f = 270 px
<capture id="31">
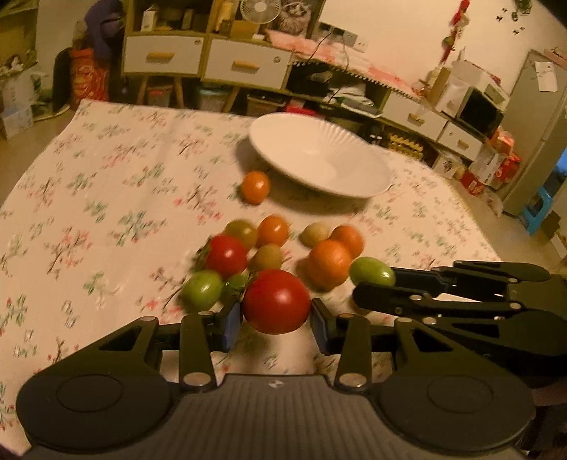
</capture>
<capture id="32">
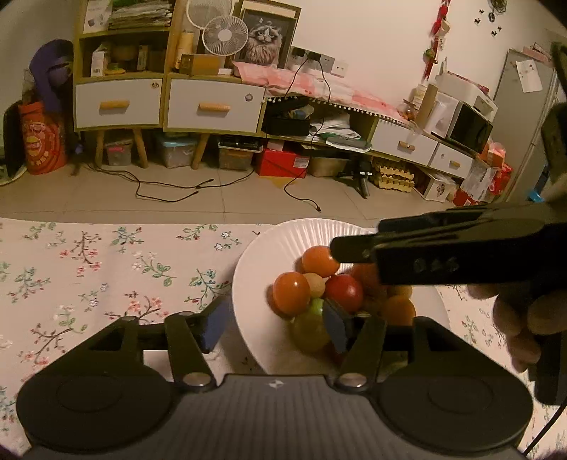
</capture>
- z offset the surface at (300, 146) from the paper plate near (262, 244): 88.1 centimeters
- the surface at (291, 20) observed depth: 88.3 centimeters
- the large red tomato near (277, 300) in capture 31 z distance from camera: 13.3 centimeters
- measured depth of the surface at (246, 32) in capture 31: 87.4 centimeters
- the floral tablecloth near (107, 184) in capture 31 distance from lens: 25.1 centimeters
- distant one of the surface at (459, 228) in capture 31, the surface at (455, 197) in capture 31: the surface at (455, 197) in capture 31
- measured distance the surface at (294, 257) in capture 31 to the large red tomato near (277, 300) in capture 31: 12.8 centimeters
